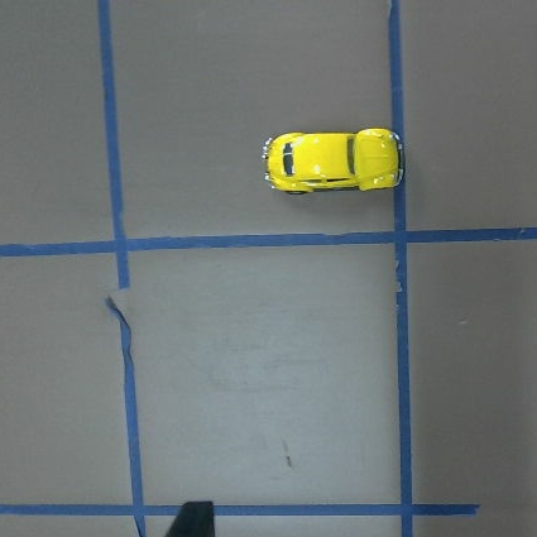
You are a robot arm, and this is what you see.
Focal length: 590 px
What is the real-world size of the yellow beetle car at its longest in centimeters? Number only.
11
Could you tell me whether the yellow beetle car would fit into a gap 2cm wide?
No
